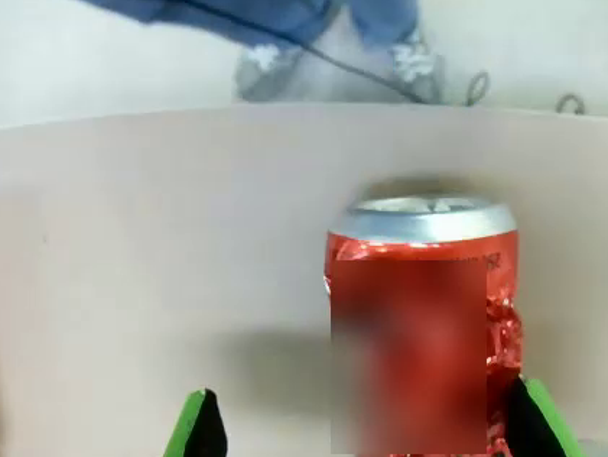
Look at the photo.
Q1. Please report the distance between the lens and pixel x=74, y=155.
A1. 18.9 cm

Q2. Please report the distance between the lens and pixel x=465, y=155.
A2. 16.0 cm

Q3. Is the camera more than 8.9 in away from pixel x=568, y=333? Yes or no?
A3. no

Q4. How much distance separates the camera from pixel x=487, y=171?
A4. 15.9 cm

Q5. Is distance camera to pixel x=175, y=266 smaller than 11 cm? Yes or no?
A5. no

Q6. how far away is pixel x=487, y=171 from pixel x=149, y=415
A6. 15.4 cm

